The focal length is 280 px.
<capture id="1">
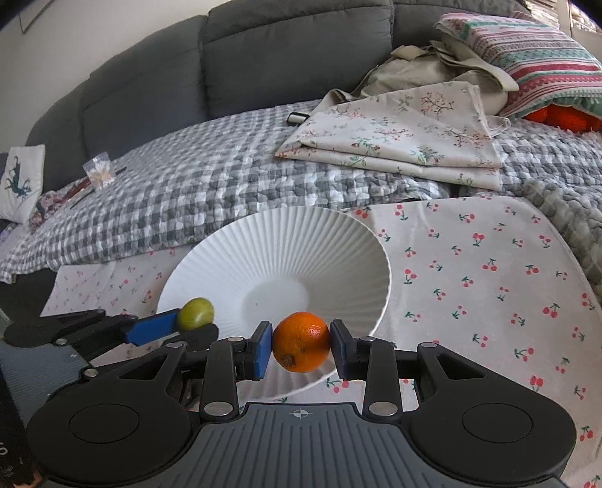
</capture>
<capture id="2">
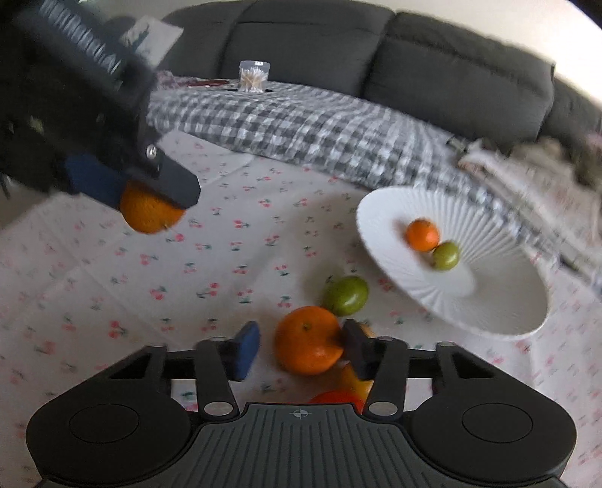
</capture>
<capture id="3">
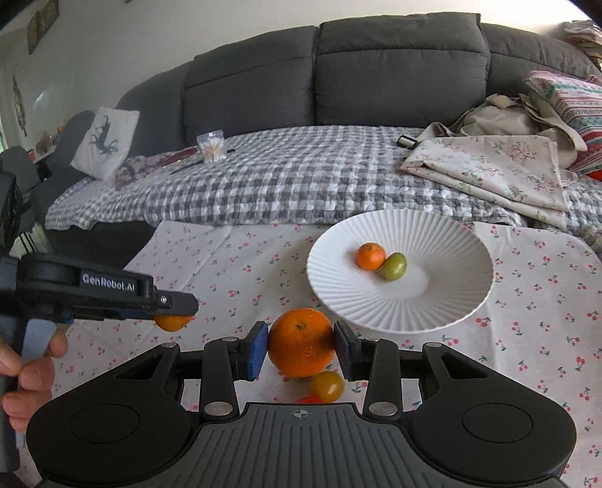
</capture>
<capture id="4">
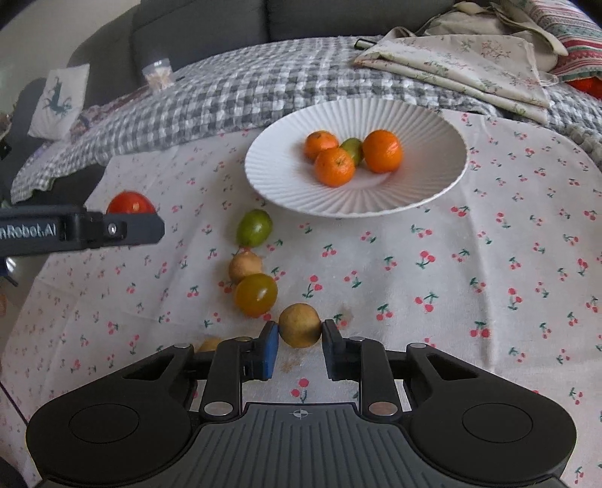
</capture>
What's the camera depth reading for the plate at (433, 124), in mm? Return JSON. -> {"answer_mm": 252}
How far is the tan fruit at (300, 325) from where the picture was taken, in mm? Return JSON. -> {"answer_mm": 133}
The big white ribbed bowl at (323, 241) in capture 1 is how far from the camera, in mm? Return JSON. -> {"answer_mm": 281}
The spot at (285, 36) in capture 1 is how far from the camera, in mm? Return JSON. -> {"answer_mm": 595}
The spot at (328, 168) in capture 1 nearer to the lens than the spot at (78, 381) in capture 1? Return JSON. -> {"answer": false}
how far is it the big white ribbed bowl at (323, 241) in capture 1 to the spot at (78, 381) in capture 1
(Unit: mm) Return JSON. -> {"answer_mm": 241}
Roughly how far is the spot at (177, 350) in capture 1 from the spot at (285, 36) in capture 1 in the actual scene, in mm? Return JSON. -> {"answer_mm": 823}
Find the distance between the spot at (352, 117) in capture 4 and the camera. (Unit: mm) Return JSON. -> {"answer_mm": 303}
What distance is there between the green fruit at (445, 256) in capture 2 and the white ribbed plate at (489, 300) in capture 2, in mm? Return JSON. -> {"answer_mm": 63}
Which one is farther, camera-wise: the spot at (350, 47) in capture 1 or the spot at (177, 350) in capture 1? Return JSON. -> {"answer": "spot at (350, 47) in capture 1"}
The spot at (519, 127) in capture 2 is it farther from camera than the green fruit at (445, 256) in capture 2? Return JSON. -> {"answer": true}
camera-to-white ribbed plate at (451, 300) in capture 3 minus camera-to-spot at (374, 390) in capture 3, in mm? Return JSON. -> {"answer_mm": 189}
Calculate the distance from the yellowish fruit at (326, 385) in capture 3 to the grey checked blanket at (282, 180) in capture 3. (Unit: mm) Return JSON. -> {"answer_mm": 370}
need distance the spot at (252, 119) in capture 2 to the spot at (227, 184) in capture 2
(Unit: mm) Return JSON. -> {"answer_mm": 153}
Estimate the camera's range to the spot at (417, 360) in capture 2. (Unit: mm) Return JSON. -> {"answer_mm": 82}
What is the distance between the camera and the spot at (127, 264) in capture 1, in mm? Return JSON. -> {"answer_mm": 385}
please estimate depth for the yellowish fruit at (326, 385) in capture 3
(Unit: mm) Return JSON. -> {"answer_mm": 217}
